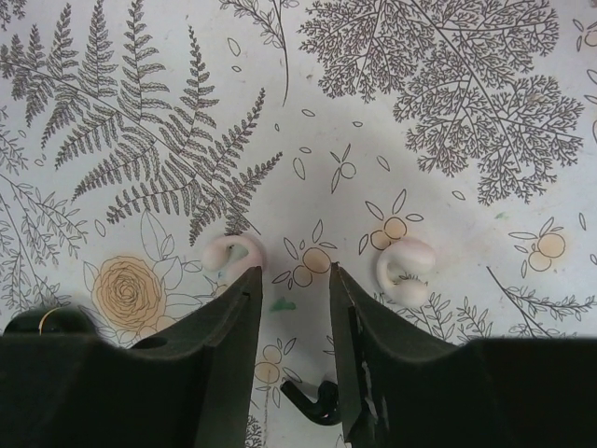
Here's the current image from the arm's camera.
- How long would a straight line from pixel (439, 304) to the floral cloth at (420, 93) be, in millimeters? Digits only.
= 88
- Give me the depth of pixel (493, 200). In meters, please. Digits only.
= 0.146
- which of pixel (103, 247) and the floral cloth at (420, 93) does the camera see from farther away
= pixel (103, 247)
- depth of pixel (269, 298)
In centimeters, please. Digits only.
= 17.0
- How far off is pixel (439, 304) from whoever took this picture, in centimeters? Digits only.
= 15.6
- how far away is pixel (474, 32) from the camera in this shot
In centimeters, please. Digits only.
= 13.9
